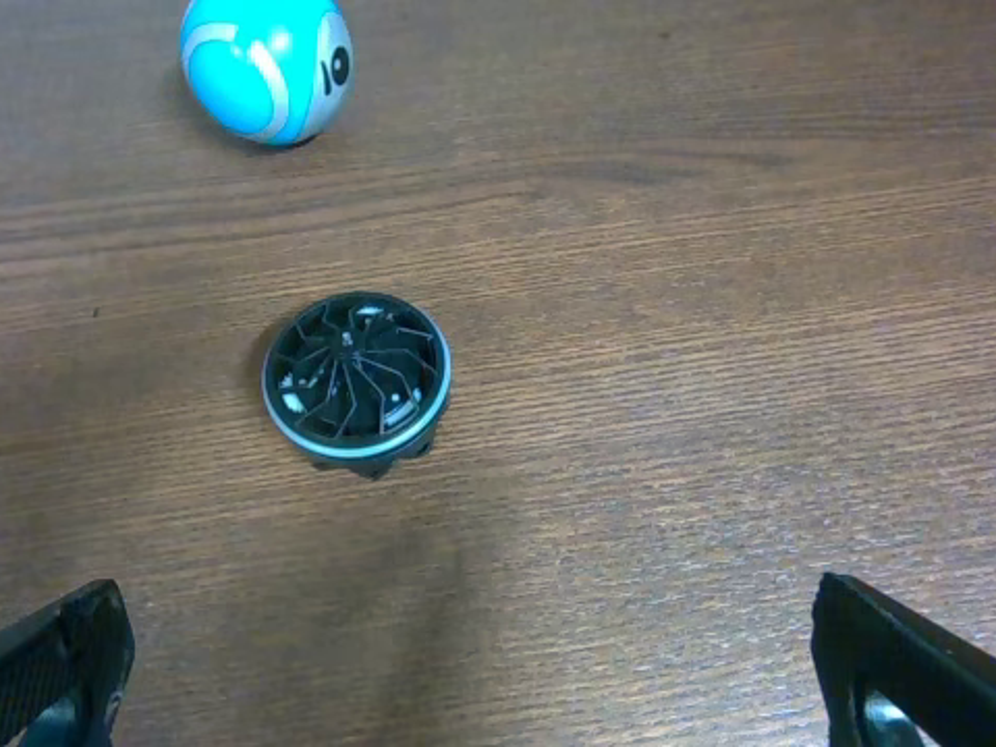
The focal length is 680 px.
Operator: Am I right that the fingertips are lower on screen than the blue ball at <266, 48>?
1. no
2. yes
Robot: 2
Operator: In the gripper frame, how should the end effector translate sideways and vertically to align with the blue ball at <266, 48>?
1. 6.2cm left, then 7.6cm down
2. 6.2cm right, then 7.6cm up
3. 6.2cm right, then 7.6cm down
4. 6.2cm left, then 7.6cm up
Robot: 4
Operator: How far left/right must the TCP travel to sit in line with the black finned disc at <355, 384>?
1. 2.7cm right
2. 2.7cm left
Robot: 2
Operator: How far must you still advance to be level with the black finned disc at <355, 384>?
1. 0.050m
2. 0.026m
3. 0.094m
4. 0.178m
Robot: 3
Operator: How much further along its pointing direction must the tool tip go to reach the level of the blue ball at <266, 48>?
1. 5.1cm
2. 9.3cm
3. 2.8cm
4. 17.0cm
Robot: 4
